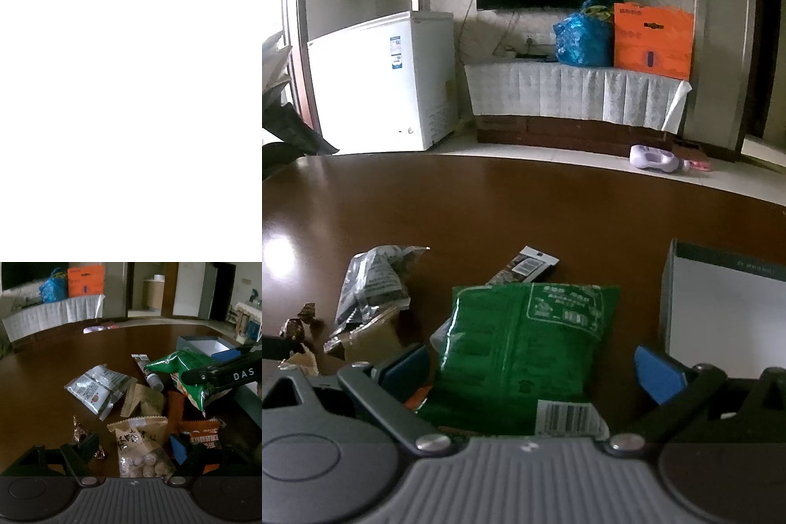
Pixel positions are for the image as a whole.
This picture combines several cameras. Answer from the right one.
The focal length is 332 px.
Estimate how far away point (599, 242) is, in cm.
32.4
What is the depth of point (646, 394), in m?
0.194
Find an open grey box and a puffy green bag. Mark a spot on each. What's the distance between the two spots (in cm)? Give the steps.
Open grey box: at (743, 308), depth ≈ 22.1 cm
Puffy green bag: at (522, 349), depth ≈ 13.8 cm
Offset in the image plane ≈ 17.6 cm
Depth offset = 22.1 - 13.8 = 8.3 cm
Distance = √(offset in the image plane² + depth offset²) = √(17.6² + 8.3²) = 19.5 cm
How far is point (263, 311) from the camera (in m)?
0.252
